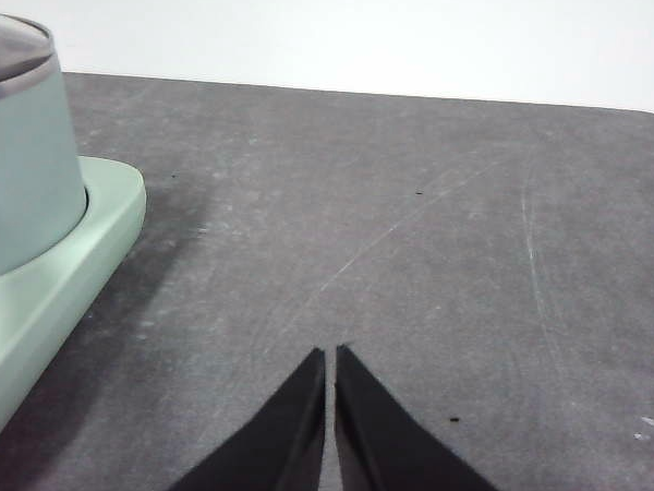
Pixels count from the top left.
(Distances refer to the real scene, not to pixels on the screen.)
As the crow flies, the spot at (652,358) to the spot at (409,315) is 0.143 m.
A straight line from the spot at (230,400) to the spot at (525,60) would be 0.598 m long.
The distance separating the spot at (548,424) and the spot at (91,217) is roughly 0.270 m.
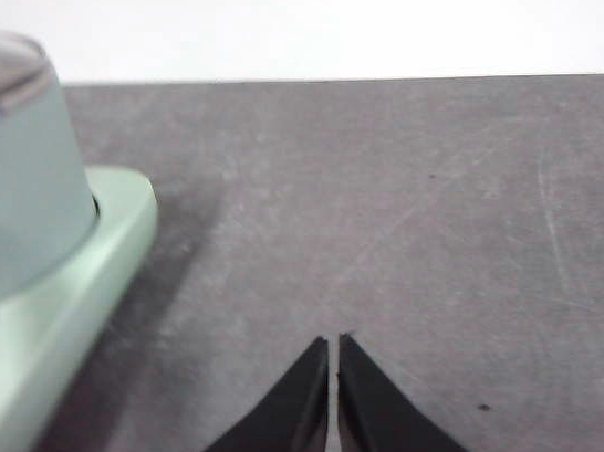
As the crow flies, the spot at (225,445) to the spot at (236,130) is 0.500 m.
A straight line from the spot at (365,151) to the spot at (235,345) would be 0.269 m long.
The distance separating the spot at (160,61) and the spot at (227,135) is roughly 0.233 m.
